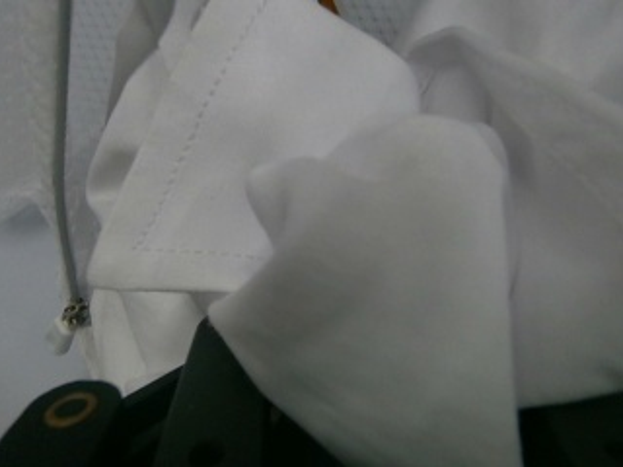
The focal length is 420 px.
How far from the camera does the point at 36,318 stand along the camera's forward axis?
0.182 meters

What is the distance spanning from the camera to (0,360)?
0.177 metres

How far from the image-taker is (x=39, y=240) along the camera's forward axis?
19.0cm

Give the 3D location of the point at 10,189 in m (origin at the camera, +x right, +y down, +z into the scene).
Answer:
(-0.140, -0.020, 0.196)

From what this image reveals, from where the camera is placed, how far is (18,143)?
0.656 ft

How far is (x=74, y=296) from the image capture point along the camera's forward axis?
0.605 ft

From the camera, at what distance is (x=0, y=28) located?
20.4cm

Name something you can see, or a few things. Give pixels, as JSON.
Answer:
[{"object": "garment", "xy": [386, 292]}, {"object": "grey zipper", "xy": [63, 146]}]

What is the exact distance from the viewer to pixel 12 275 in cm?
18.6

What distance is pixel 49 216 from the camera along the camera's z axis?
193 millimetres
